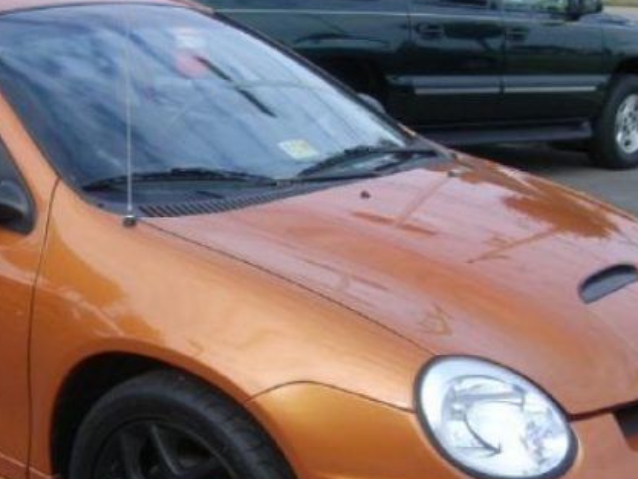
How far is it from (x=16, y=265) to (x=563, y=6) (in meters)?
7.22

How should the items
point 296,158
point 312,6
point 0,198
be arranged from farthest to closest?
1. point 312,6
2. point 296,158
3. point 0,198

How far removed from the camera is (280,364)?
8.14ft

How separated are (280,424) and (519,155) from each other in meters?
8.55

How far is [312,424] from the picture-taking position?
2427 mm

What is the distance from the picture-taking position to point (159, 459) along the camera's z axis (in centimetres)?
273

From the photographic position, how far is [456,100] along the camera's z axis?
864 cm

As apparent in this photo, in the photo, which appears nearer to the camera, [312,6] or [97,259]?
[97,259]

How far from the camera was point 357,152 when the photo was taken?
3.67 meters

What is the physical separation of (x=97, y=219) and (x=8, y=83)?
0.57 meters

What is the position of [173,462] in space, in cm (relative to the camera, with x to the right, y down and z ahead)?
(-33, 52, 267)

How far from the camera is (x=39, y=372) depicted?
2.85 meters

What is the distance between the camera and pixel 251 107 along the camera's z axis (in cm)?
358

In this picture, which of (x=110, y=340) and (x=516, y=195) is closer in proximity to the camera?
(x=110, y=340)

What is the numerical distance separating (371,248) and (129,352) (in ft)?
2.07

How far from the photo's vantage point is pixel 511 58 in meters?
8.90

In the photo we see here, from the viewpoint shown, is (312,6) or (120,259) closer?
(120,259)

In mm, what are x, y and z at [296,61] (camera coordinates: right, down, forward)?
(-84, -624, 4156)

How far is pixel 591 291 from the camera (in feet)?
9.57

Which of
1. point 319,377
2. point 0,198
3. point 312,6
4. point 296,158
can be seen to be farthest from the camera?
point 312,6

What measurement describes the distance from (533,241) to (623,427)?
0.67 meters

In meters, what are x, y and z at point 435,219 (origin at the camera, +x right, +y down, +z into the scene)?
(0.30, -0.05, 3.15)

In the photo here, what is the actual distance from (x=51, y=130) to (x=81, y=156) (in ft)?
0.38
